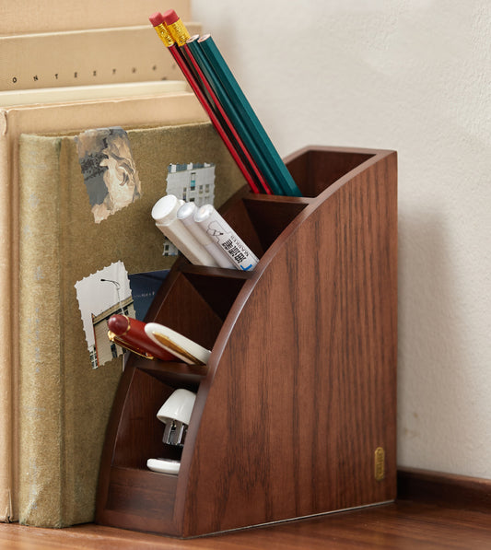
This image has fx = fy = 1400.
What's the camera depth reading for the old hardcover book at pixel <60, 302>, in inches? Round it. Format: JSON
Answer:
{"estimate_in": 29}
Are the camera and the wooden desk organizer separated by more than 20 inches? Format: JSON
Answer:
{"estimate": true}
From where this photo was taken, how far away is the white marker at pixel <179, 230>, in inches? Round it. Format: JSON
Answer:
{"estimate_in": 30}
